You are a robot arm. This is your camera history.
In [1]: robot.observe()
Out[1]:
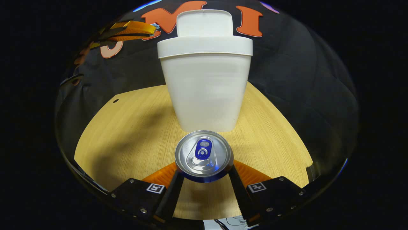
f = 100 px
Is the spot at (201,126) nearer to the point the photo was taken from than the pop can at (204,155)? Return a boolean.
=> False
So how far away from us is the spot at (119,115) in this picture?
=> 363mm or so.
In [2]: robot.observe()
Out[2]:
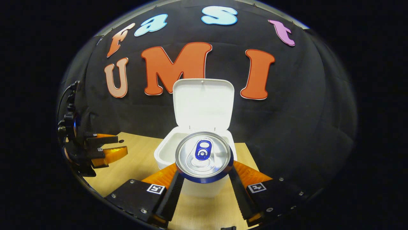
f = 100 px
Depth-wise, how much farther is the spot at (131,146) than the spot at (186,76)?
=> 108mm.
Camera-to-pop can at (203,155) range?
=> Roughly 101mm from the viewpoint.
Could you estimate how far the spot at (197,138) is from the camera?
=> 114mm.
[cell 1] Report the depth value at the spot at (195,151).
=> Depth: 102mm.
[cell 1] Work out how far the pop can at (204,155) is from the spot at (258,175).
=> It's about 69mm.
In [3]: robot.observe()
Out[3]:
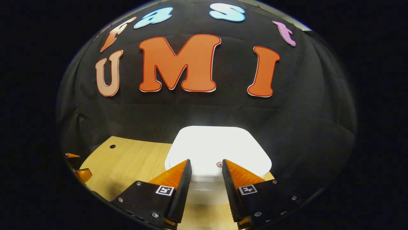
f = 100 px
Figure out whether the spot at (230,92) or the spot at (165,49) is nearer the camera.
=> The spot at (165,49), it seems.
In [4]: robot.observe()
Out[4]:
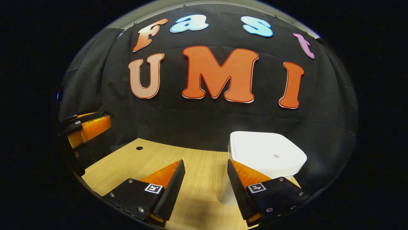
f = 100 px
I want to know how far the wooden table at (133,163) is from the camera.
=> That's 396mm.
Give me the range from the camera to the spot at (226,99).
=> Around 456mm.
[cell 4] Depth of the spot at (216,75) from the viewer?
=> Around 407mm.
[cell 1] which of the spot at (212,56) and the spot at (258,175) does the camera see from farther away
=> The spot at (212,56) is deeper.
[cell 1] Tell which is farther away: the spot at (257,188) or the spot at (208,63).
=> That would be the spot at (208,63).
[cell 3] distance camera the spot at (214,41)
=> I'd say 296mm.
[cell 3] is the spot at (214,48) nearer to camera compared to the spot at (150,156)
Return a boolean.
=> True
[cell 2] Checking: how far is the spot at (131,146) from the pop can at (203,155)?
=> Roughly 660mm.
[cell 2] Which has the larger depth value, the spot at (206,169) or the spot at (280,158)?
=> The spot at (280,158) is the farther one.
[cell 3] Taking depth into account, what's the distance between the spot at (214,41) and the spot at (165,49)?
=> They're about 193mm apart.
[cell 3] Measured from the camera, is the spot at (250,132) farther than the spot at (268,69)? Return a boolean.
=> True
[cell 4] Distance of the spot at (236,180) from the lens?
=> It's about 90mm away.
